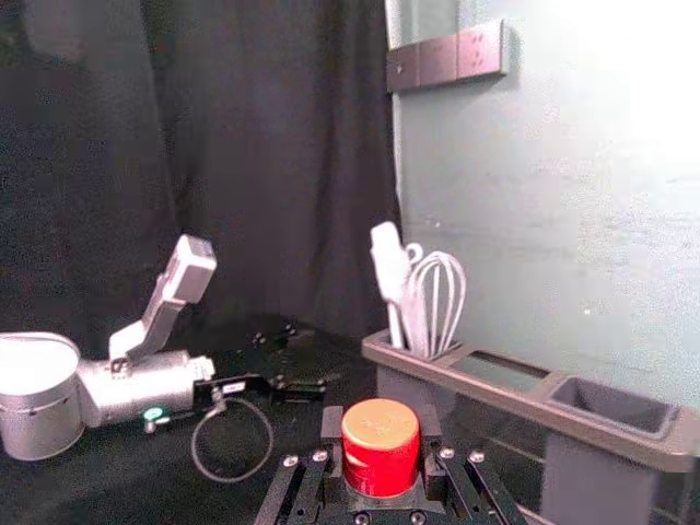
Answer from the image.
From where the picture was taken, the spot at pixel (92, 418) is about 0.37 meters away.
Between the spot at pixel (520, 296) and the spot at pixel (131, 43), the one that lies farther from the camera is the spot at pixel (520, 296).
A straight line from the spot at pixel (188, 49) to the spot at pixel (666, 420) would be 0.83 meters long.
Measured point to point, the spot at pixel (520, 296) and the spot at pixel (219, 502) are 0.68 meters apart.
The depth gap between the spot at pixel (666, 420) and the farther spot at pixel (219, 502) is 0.16 meters.
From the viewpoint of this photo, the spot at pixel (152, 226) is 0.77 meters away.
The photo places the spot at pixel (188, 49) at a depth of 0.75 meters.
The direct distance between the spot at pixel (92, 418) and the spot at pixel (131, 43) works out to 0.60 meters.
